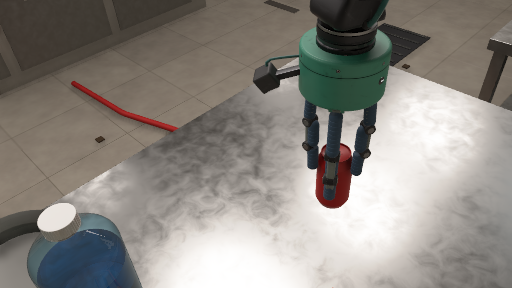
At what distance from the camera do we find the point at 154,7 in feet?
13.816

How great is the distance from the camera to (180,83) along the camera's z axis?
138.93 inches

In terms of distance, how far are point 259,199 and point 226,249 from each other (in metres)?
0.213

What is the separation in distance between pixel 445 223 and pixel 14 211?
237.4 centimetres

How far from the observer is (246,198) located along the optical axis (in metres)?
1.395

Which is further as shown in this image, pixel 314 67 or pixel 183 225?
pixel 183 225

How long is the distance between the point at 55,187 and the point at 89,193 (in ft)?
4.661

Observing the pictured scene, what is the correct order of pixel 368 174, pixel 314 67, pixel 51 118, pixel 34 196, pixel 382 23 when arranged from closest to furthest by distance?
1. pixel 314 67
2. pixel 368 174
3. pixel 34 196
4. pixel 51 118
5. pixel 382 23

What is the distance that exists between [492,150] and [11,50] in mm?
3490

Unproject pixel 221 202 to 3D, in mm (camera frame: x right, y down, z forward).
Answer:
(-112, 189, 1388)

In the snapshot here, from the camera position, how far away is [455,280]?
113.7 centimetres

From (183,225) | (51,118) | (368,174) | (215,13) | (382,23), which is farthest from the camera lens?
(215,13)

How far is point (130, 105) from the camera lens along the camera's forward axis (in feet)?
10.908

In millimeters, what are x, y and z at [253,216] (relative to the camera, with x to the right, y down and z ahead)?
(-8, 226, 1337)

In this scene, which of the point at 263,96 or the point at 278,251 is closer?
the point at 278,251

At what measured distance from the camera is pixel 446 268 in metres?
1.166

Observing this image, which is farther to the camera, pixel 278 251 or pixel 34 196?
pixel 34 196

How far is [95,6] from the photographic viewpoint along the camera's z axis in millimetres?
3778

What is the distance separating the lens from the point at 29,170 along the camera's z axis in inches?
110.89

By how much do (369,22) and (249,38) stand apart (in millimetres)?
3762

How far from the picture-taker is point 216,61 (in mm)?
3772

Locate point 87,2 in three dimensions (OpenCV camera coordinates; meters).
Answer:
(-1.457, -1.224, 3.712)

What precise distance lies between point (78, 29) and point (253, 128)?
9.069ft
